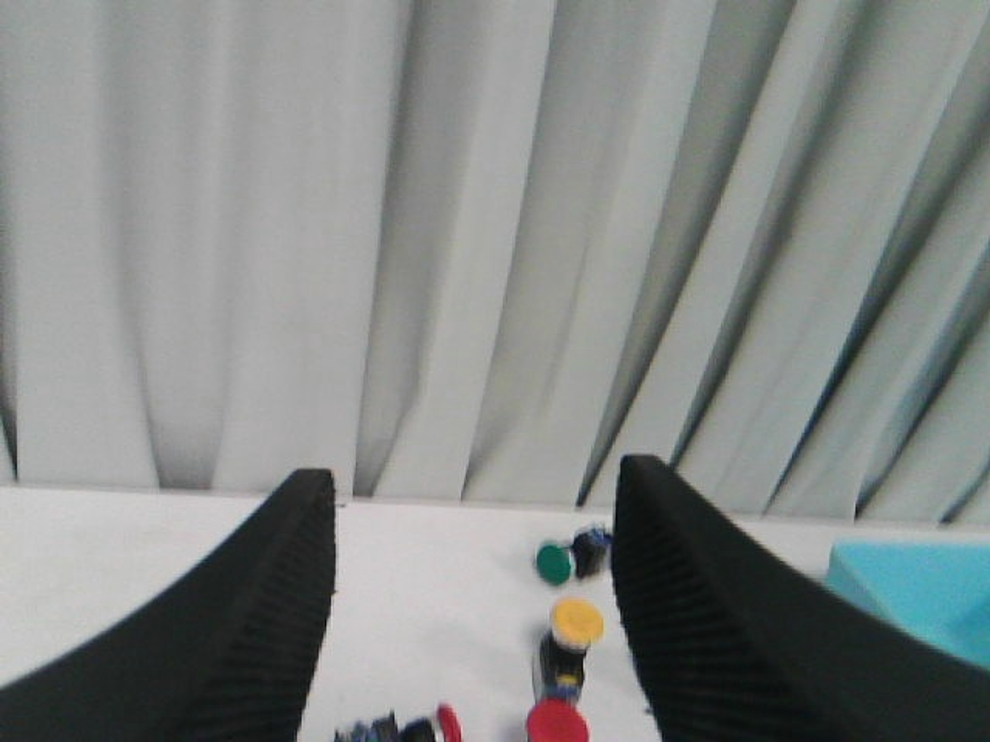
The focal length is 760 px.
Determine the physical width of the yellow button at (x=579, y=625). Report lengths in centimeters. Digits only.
3.7

